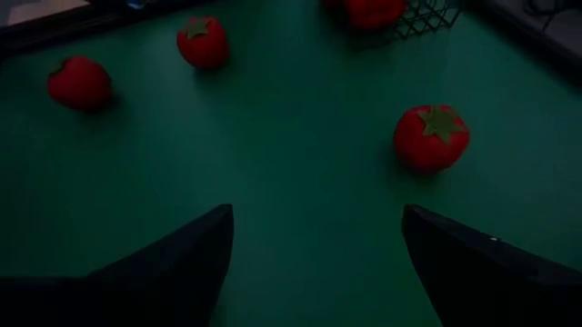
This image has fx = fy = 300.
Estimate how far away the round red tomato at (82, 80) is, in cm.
38.2
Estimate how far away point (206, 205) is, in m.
0.316
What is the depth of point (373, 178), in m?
0.319
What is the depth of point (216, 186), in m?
0.328
